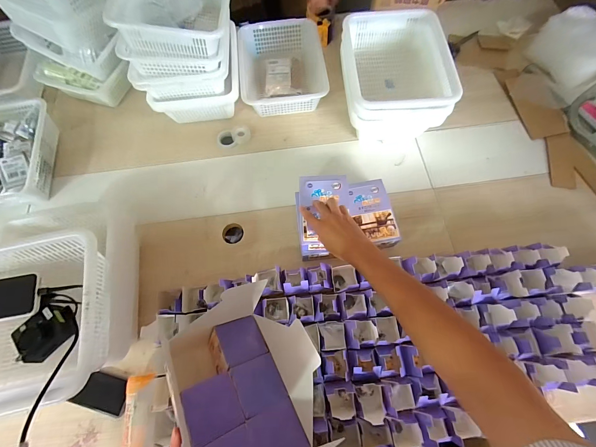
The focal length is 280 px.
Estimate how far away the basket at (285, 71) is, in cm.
91.7
